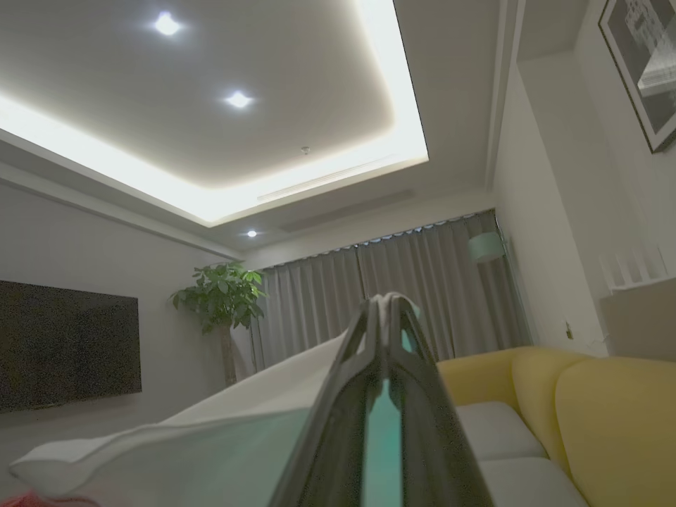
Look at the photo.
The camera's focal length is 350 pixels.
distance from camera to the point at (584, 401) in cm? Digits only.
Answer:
83
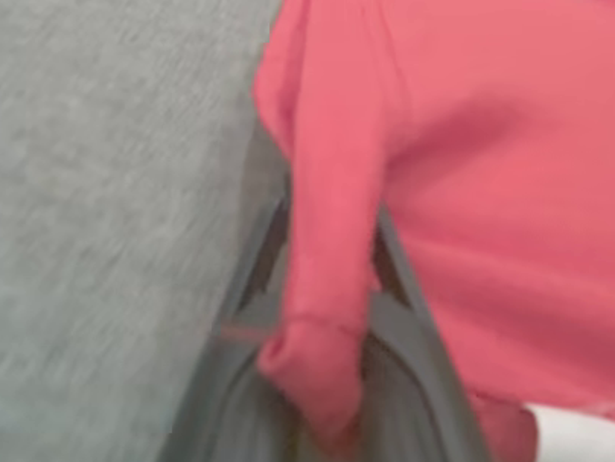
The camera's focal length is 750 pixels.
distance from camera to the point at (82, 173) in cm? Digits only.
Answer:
12
